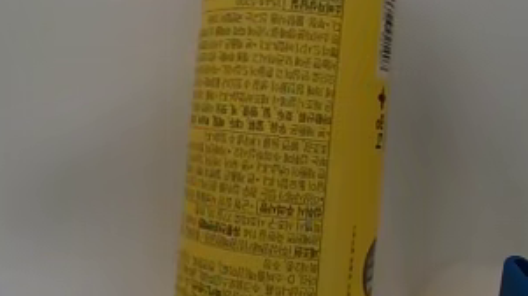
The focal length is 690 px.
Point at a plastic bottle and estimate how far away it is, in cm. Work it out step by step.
Location: (292, 225)
Endpoints: (183, 212), (377, 229)
Apparent size = √((377 − 183)² + (229 − 212)²) = 195 px
Physical size ≈ 6.0 cm
Depth = focal length × physical size / apparent size = 690 × 6.0 / 195 = 21.2 cm
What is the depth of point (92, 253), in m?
0.25
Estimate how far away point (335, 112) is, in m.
0.20
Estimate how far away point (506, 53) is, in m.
0.28
